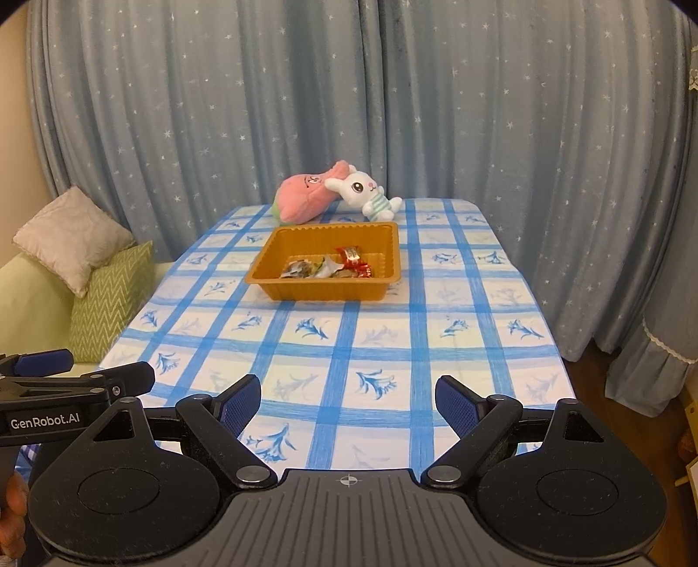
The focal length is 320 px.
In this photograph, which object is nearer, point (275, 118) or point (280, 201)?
point (280, 201)

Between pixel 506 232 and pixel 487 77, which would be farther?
pixel 506 232

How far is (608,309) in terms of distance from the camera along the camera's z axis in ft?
3.79

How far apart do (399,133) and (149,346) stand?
873mm

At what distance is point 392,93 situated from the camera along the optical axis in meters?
0.82

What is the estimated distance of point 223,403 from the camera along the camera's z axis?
0.09m

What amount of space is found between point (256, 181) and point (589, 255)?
1269 millimetres

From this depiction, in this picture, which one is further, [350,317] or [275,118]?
[275,118]

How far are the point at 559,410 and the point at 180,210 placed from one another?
131.1cm

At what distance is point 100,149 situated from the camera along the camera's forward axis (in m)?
1.01

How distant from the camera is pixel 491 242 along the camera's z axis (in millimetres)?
709

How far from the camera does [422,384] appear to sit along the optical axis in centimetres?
41.9

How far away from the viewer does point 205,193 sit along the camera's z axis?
3.563ft

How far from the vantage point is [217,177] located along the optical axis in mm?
1041

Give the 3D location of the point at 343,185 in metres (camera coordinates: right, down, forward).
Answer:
(-0.012, -0.281, 0.754)

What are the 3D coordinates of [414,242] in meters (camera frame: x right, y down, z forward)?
(0.154, -0.138, 0.739)

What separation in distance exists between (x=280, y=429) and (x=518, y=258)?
106.1 cm

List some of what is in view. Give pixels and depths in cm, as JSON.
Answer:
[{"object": "red packet", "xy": [353, 257], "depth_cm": 64.1}]
